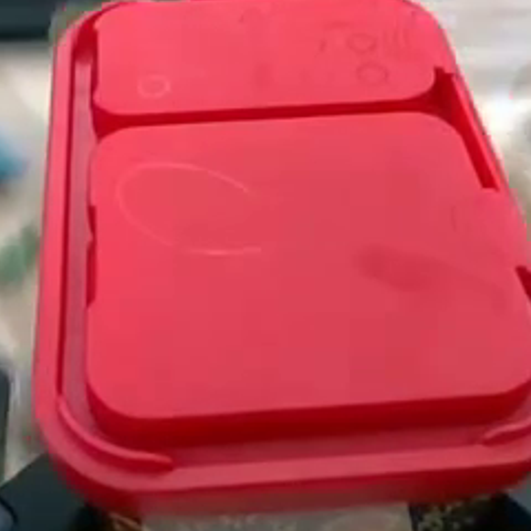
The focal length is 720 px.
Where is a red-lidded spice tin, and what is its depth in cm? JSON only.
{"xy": [297, 288], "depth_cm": 6.1}
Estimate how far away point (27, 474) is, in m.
0.08
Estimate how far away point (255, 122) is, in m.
0.07
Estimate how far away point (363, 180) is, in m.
0.07
